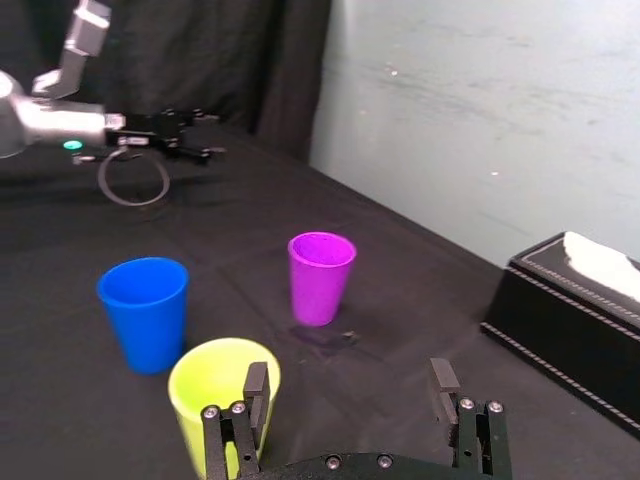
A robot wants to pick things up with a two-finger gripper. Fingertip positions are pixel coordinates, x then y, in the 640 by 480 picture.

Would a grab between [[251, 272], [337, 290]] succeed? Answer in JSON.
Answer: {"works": false, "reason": "finger_hits_object"}

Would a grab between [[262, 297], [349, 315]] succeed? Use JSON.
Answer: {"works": false, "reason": "misses"}

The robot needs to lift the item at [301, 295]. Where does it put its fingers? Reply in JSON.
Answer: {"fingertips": [[276, 267], [360, 278]]}

